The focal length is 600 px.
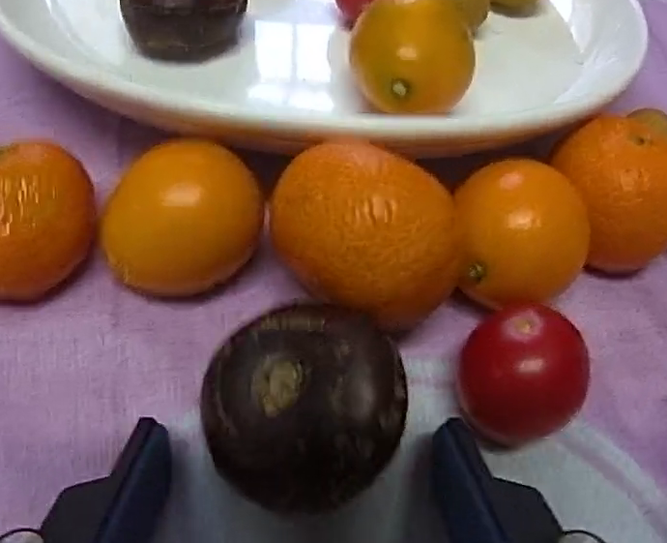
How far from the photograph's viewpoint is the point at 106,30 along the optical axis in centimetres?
19.0

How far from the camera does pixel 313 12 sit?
209 millimetres

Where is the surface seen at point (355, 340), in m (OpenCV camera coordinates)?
(0.004, 0.013, 0.112)

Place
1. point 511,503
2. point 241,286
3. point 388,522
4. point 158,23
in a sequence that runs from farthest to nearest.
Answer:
point 158,23 → point 241,286 → point 388,522 → point 511,503

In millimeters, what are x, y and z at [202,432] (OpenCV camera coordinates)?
(-26, 32, 113)

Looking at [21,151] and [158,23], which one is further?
[158,23]

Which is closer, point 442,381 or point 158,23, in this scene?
point 442,381

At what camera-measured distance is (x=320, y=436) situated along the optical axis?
10.4cm

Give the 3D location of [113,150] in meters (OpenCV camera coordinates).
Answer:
(-0.065, -0.036, 0.166)

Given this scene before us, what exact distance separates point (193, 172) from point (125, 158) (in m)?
0.05

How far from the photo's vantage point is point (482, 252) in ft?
0.43

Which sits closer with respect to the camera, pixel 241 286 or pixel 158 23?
pixel 241 286

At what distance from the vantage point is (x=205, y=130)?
138 millimetres

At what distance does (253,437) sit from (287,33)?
0.486 ft

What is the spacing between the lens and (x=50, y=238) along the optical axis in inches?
4.86

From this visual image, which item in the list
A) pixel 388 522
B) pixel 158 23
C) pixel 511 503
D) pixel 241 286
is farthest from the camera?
pixel 158 23

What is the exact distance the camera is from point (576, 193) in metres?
0.14

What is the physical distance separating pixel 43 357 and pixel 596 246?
0.477ft

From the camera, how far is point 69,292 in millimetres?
138

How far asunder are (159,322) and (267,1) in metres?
0.14

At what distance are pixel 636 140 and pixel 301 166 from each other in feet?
0.32

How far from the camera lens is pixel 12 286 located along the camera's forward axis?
12.4cm

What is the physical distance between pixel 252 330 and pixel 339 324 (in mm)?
18
